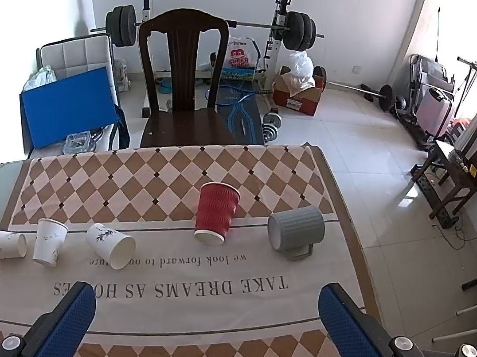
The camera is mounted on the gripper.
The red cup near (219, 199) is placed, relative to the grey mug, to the left in this shot.
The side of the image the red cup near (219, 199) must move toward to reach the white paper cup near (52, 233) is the left.
